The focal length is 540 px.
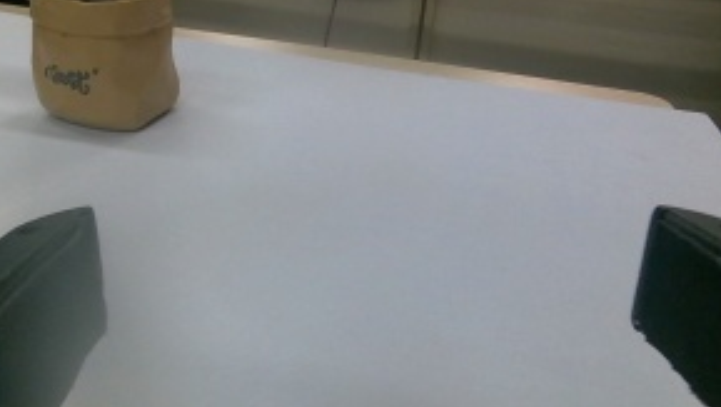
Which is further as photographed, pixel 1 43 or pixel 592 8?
pixel 592 8

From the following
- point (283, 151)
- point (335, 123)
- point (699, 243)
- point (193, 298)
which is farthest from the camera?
point (335, 123)

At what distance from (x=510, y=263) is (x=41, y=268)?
20.0 cm

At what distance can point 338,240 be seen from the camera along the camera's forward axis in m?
0.239

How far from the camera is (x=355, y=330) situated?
0.195 m

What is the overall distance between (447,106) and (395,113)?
42mm

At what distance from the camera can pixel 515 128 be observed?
35.2 cm

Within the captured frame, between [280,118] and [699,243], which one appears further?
[280,118]

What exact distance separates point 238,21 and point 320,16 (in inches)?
10.47

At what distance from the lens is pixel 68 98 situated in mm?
298

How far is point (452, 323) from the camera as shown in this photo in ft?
0.665

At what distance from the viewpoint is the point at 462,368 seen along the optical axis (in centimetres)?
18.6

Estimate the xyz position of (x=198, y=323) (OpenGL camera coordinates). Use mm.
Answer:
(-58, -43, -191)

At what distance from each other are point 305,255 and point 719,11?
142.2 cm

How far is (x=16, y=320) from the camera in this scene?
58 millimetres

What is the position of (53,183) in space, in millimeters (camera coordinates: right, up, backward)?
(-153, 10, -259)

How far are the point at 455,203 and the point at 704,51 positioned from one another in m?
1.363

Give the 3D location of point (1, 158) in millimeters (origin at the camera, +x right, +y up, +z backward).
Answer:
(-192, 24, -274)

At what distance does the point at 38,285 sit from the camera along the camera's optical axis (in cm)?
6.3

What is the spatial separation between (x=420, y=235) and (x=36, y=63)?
0.798 feet

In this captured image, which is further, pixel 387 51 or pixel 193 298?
pixel 387 51

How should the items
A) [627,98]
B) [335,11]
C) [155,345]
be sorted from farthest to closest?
[335,11], [627,98], [155,345]

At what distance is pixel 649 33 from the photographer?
1352 millimetres
